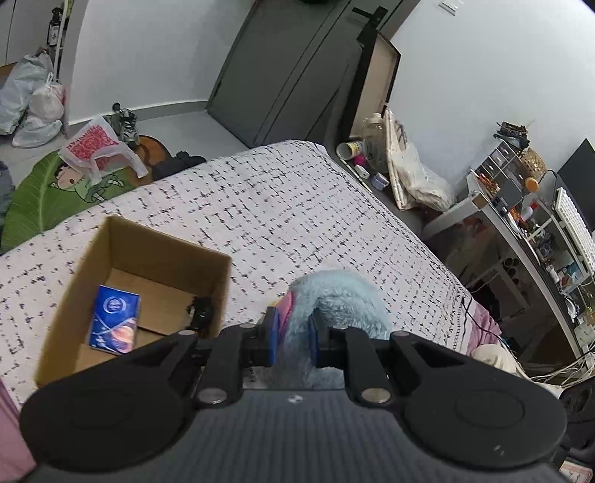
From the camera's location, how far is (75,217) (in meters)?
0.294

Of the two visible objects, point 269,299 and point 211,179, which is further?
point 211,179

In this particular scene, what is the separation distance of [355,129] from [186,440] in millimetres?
938

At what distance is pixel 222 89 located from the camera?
1413 mm

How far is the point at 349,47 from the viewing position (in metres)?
0.985

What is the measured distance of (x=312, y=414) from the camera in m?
0.053

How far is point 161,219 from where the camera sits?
37.5 cm

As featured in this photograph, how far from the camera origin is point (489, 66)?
28.43 inches

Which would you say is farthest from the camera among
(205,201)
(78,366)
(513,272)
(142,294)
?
(513,272)

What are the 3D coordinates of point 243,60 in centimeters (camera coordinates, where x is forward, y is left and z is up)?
(126.3, 28.8, 98.6)

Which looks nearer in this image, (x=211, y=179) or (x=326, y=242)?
(x=211, y=179)

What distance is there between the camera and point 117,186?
2.807ft

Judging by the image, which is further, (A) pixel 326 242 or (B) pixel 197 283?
(A) pixel 326 242

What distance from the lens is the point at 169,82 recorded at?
114.3cm

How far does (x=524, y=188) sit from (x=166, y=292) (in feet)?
3.579

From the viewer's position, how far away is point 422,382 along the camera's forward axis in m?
0.061

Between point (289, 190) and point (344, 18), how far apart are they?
97.6 cm

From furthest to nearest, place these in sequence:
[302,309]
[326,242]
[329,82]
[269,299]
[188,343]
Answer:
[329,82]
[326,242]
[269,299]
[302,309]
[188,343]

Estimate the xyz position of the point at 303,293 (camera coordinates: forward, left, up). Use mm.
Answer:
(146, -3, -27)

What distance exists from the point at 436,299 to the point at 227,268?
1.600ft

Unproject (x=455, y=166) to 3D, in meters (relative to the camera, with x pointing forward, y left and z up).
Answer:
(0.965, -0.635, 0.306)

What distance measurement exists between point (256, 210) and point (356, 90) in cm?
56.2

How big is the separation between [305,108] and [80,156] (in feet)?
3.305
